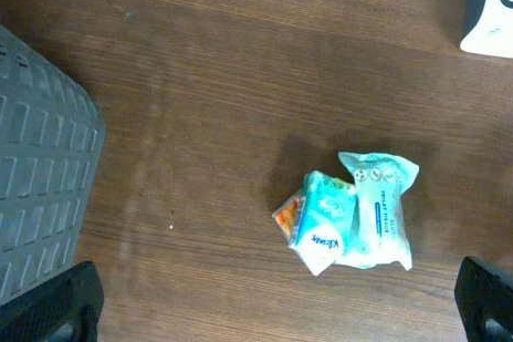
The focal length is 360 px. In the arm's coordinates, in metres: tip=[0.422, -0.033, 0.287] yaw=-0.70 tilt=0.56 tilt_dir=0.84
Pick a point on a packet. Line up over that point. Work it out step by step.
Packet: at (385, 173)
Spot straight below the gripper: (273, 213)
Offset right in the picture ~ 0.108 m
Offset up in the picture ~ 0.041 m
Picture right, in the arm's axes = (cos(yaw), sin(yaw)) = (cos(-0.70), sin(-0.70)) = (0.765, -0.644)
Picture up, in the arm's axes = (-sin(yaw), cos(yaw)) = (0.644, 0.765)
Move = offset right * picture right + offset up * picture up = 0.108 * (0.765, -0.644) + 0.041 * (0.644, 0.765) = (0.109, -0.038) m
New position = tip + move = (0.422, -0.033) + (0.109, -0.038) = (0.531, -0.071) m
Distance to move = sqrt(0.109**2 + (-0.038)**2) = 0.115 m
Lined up to begin with (within 0.02 m)? 0.115 >= 0.02, so no
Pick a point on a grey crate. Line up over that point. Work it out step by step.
Grey crate: at (17, 123)
Spot straight below the gripper: (273, 213)
Offset right in the picture ~ -0.166 m
Offset up in the picture ~ 0.064 m
Picture right, in the arm's axes = (cos(yaw), sin(yaw)) = (cos(-0.70), sin(-0.70)) = (0.765, -0.644)
Picture up, in the arm's axes = (-sin(yaw), cos(yaw)) = (0.644, 0.765)
Move = offset right * picture right + offset up * picture up = -0.166 * (0.765, -0.644) + 0.064 * (0.644, 0.765) = (-0.086, 0.156) m
New position = tip + move = (0.422, -0.033) + (-0.086, 0.156) = (0.336, 0.123) m
Distance to move = sqrt((-0.086)**2 + 0.156**2) = 0.178 m
Lined up to begin with (within 0.02 m)? 0.178 >= 0.02, so no
